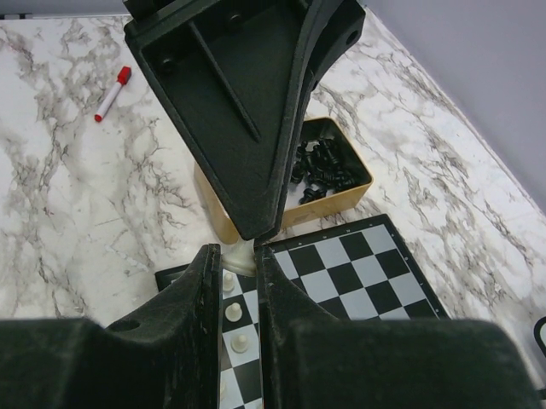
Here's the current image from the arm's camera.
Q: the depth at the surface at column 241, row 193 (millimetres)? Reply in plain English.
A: It's 134 millimeters away.
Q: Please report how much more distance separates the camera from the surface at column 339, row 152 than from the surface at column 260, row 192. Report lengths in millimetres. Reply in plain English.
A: Roughly 369 millimeters.
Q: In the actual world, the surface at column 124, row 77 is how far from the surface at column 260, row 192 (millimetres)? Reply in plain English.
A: Approximately 462 millimeters.
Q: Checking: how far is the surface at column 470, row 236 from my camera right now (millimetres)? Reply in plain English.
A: Roughly 494 millimeters.
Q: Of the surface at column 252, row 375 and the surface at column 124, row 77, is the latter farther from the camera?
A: Yes
